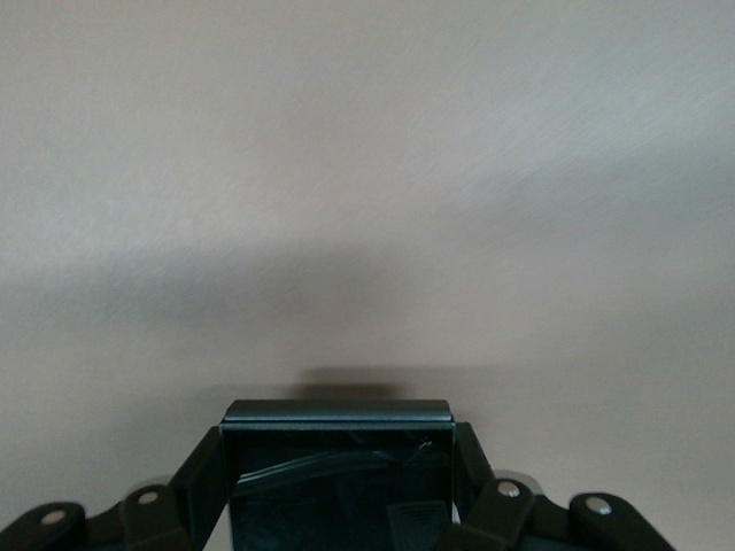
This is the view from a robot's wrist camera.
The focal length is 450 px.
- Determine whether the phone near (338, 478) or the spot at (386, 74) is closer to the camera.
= phone near (338, 478)
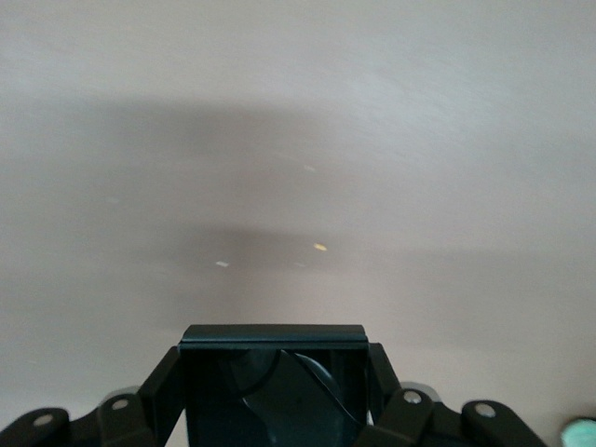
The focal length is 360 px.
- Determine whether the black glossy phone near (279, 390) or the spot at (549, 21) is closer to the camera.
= black glossy phone near (279, 390)
